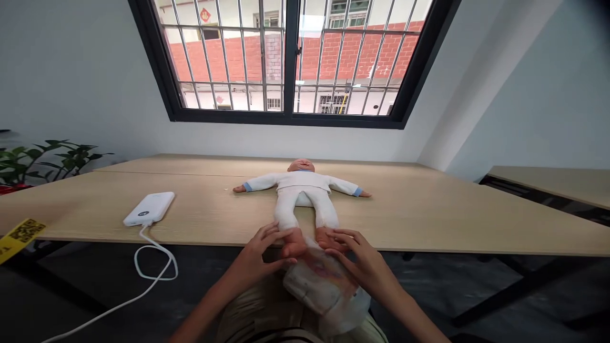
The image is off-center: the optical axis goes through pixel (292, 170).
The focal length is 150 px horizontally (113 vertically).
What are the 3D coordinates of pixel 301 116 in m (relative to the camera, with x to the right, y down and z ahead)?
(0.059, -0.451, 0.945)

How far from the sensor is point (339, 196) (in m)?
0.536

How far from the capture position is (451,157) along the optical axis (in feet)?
2.838

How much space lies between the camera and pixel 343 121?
959mm

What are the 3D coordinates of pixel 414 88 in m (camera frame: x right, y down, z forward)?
(0.670, -0.594, 0.823)

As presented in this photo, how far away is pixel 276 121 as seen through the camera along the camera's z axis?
0.877 metres

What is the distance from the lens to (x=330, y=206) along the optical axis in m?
0.399

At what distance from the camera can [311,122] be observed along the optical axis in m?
0.936

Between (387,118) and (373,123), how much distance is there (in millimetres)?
93

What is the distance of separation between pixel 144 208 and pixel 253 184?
297 millimetres

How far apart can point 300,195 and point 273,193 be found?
6.14 inches

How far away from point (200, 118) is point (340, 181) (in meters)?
0.930

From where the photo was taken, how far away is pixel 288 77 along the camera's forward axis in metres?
0.794

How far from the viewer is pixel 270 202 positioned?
51.0 centimetres

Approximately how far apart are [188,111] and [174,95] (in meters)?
0.130

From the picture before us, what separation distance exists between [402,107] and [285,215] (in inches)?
41.55

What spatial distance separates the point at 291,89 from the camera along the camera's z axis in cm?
83.9

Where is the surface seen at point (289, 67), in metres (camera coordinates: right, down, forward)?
(-0.014, -0.705, 0.780)
